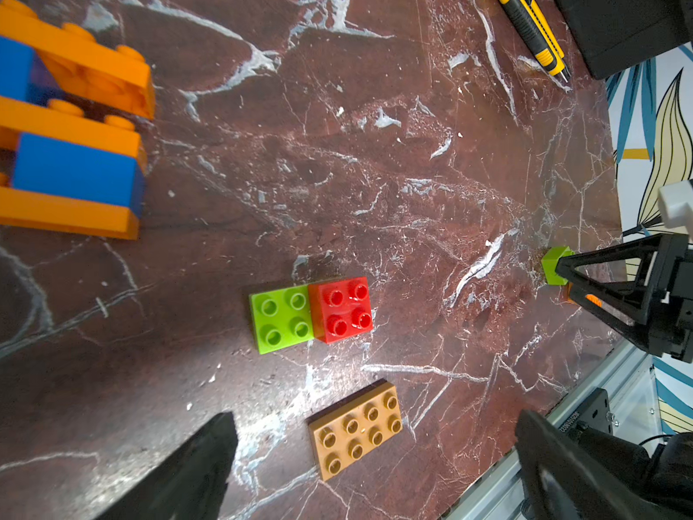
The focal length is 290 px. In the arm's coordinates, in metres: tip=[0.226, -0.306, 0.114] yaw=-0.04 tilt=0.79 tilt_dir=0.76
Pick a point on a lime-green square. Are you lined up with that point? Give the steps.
Lime-green square: at (280, 319)
Where the gripper would land if it went straight down: (280, 357)
Offset right in the image ≈ -0.003 m
Offset up in the image ≈ 0.023 m
Image right, in the arm's axes = (cos(yaw), sin(yaw)) = (cos(-0.04), sin(-0.04)) = (0.999, -0.040)
Image up, in the arm's axes = (-sin(yaw), cos(yaw)) = (0.040, 0.999)
Move = offset right × image right + offset up × image up = -0.003 × (0.999, -0.040) + 0.023 × (0.040, 0.999) = (-0.002, 0.023) m
New position = tip + move = (0.226, -0.306) + (-0.002, 0.023) = (0.224, -0.283) m
Length of the move = √((-0.002)² + 0.023²) = 0.023 m
Lined up (within 0.02 m)? 0.023 ≥ 0.02, so no
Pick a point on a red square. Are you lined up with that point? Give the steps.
Red square: at (341, 308)
Where the gripper would land if it went straight down: (280, 357)
Offset right in the image ≈ 0.026 m
Offset up in the image ≈ 0.028 m
Image right, in the arm's axes = (cos(yaw), sin(yaw)) = (cos(-0.04), sin(-0.04)) = (0.999, -0.040)
Image up, in the arm's axes = (-sin(yaw), cos(yaw)) = (0.040, 0.999)
Move = offset right × image right + offset up × image up = 0.026 × (0.999, -0.040) + 0.028 × (0.040, 0.999) = (0.027, 0.027) m
New position = tip + move = (0.226, -0.306) + (0.027, 0.027) = (0.253, -0.279) m
Length of the move = √(0.027² + 0.027²) = 0.038 m
Lined up (within 0.02 m)? 0.038 ≥ 0.02, so no
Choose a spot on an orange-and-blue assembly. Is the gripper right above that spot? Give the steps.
Orange-and-blue assembly: at (50, 134)
Where the gripper would land if it went straight down: (280, 357)
Offset right in the image ≈ -0.094 m
Offset up in the image ≈ 0.093 m
Image right, in the arm's axes = (cos(yaw), sin(yaw)) = (cos(-0.04), sin(-0.04)) = (0.999, -0.040)
Image up, in the arm's axes = (-sin(yaw), cos(yaw)) = (0.040, 0.999)
Move = offset right × image right + offset up × image up = -0.094 × (0.999, -0.040) + 0.093 × (0.040, 0.999) = (-0.090, 0.097) m
New position = tip + move = (0.226, -0.306) + (-0.090, 0.097) = (0.136, -0.209) m
Length of the move = √((-0.090)² + 0.097²) = 0.132 m
Lined up (within 0.02 m)? 0.132 ≥ 0.02, so no
